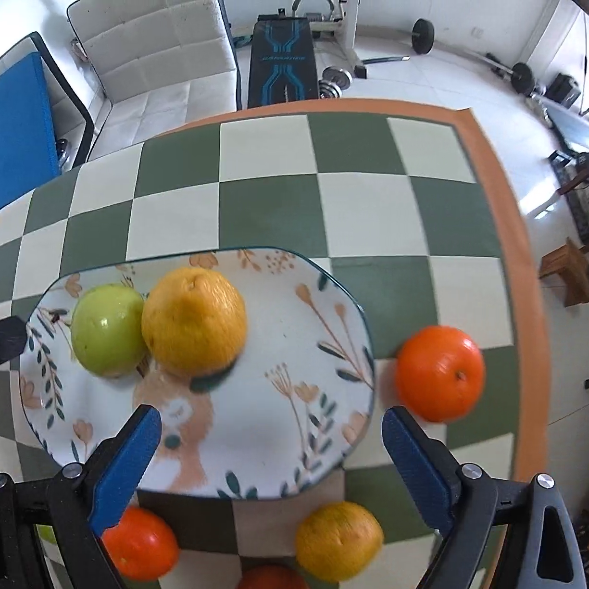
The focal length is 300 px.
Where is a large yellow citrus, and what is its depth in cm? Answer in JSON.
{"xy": [194, 313], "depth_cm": 13.5}
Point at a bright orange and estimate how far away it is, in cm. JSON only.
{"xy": [439, 372], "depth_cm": 14.6}
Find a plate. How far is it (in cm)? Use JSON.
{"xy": [263, 428], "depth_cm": 18.3}
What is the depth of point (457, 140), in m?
0.209
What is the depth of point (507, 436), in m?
0.173
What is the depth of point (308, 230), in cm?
20.7
